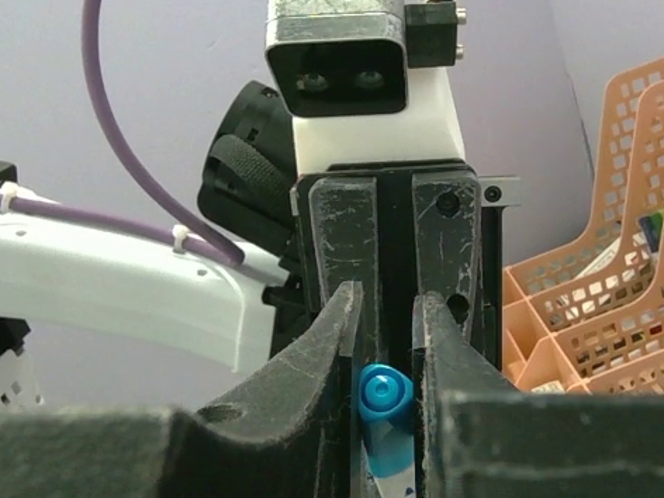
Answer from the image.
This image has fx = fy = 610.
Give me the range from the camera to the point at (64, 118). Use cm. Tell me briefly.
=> Roughly 67.5 centimetres from the viewpoint.
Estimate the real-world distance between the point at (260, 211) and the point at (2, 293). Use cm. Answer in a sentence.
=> My estimate is 14.7 centimetres.
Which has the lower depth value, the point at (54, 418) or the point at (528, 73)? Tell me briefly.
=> Should be the point at (54, 418).
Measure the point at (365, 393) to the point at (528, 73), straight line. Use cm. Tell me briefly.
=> Approximately 84.4 centimetres.
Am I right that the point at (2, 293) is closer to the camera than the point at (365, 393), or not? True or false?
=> false
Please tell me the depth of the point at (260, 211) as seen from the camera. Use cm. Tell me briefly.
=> Close to 28.2 centimetres.
